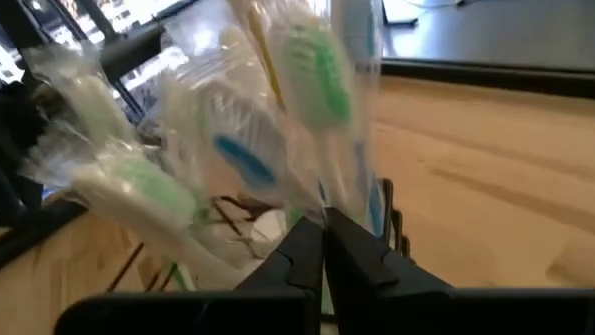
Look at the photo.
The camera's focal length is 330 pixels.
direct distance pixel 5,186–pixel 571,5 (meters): 2.793
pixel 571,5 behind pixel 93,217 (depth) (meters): 1.515
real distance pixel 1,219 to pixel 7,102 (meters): 0.085
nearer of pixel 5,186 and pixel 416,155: pixel 5,186
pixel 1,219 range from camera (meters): 0.224
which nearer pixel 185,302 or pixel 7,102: pixel 185,302
